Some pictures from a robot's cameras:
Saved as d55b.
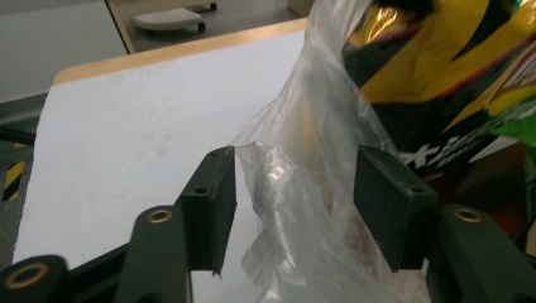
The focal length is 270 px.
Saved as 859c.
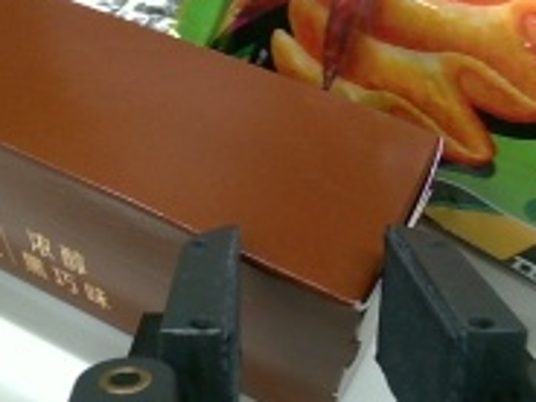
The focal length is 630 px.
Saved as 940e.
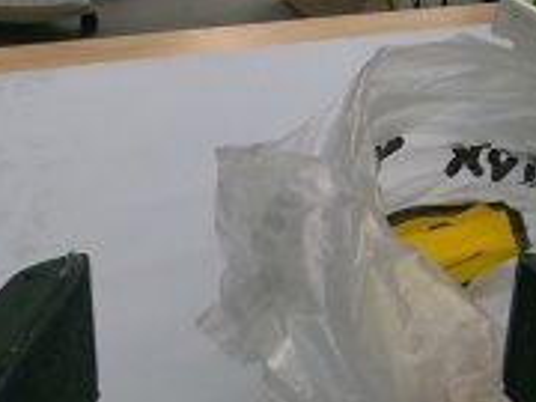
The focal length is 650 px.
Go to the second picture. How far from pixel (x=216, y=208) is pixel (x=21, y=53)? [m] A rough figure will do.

0.06 metres.

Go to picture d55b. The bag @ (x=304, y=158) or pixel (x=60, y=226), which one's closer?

The bag @ (x=304, y=158).

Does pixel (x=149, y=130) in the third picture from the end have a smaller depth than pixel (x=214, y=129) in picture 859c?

No.

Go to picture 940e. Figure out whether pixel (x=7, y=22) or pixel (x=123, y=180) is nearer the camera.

Pixel (x=123, y=180).

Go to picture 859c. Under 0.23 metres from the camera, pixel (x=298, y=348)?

Yes.

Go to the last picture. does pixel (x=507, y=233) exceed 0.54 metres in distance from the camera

No.

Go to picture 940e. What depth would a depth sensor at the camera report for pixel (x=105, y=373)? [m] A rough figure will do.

0.24 metres.

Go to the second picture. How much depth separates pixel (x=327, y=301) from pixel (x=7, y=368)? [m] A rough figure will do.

0.05 metres.

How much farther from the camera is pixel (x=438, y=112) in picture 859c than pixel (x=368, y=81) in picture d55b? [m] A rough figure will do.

0.05 metres.

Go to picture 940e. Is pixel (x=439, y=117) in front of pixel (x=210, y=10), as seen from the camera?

Yes.

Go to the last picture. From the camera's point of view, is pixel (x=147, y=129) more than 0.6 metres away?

No.

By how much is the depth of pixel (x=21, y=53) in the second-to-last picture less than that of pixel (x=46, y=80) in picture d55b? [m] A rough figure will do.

1.08 metres.

